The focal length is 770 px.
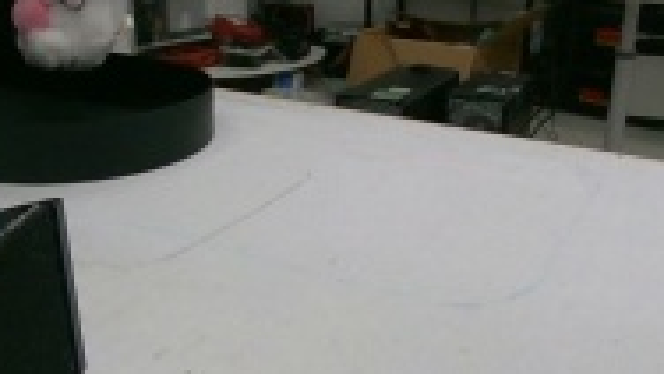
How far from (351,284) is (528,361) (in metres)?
0.07

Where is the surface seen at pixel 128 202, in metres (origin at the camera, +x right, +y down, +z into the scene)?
(-0.092, 0.007, 0.353)

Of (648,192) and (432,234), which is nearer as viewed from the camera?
(432,234)

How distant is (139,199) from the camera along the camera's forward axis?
1.168 feet

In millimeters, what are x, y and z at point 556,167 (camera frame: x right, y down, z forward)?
(118, -10, 398)

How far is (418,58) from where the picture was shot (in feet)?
8.65

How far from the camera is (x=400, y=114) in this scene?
5.443 feet

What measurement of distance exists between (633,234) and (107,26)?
0.32 metres

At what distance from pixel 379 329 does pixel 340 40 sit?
300.5 centimetres

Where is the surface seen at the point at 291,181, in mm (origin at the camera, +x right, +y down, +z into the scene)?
(-20, -2, 379)

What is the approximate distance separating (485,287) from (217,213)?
12.7cm

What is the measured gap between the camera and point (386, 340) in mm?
245

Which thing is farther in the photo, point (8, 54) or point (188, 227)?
point (8, 54)

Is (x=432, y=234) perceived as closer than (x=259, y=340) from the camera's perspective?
No

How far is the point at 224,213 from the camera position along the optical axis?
1.121ft

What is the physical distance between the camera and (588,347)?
0.787 ft

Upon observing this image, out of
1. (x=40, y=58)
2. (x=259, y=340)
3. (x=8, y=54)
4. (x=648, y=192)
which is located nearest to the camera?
(x=259, y=340)

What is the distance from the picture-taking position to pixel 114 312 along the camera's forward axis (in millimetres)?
261

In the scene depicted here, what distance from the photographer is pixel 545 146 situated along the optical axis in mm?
432

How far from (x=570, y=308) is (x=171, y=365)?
135 mm

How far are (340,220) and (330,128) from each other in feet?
0.46

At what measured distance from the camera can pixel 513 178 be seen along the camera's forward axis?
1.257 feet

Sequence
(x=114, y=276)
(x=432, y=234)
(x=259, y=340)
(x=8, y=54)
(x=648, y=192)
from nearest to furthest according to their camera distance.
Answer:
(x=259, y=340)
(x=114, y=276)
(x=432, y=234)
(x=648, y=192)
(x=8, y=54)
